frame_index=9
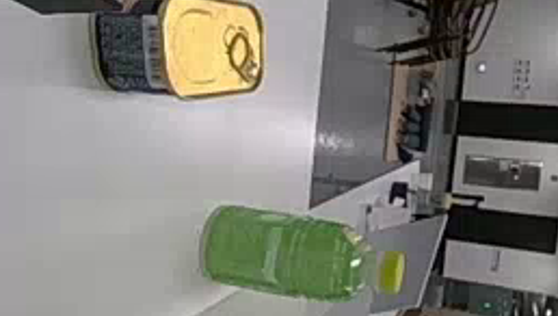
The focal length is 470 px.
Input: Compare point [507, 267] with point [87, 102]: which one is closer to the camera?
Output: point [87, 102]
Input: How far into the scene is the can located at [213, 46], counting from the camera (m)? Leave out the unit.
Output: 0.29
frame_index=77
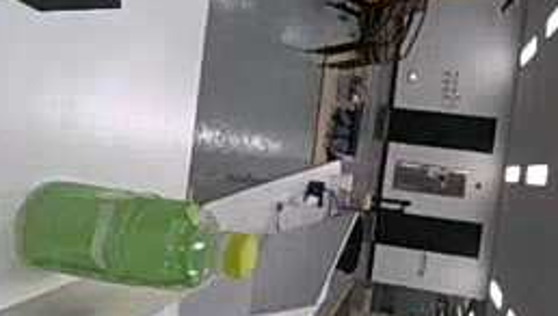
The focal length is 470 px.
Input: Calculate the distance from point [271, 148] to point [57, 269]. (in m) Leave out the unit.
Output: 3.06
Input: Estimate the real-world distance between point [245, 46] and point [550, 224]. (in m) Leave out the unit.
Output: 4.39
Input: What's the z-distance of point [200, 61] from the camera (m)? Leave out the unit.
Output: 0.54
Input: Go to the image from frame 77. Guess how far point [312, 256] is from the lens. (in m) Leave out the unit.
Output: 0.94
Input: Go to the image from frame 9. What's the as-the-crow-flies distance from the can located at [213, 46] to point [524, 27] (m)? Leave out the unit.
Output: 8.30
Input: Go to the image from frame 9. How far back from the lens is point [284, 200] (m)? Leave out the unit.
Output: 0.51
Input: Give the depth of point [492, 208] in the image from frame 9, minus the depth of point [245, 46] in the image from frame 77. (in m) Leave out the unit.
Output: 5.03
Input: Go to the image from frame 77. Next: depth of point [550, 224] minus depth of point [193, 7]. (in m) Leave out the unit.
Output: 4.64
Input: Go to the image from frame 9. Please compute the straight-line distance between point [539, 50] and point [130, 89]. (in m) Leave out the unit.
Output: 8.29
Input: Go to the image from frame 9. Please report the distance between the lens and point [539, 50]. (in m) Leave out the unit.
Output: 7.14
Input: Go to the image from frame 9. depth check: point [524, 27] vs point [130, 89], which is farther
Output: point [524, 27]
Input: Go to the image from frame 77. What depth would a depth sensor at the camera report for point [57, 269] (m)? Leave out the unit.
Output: 0.33
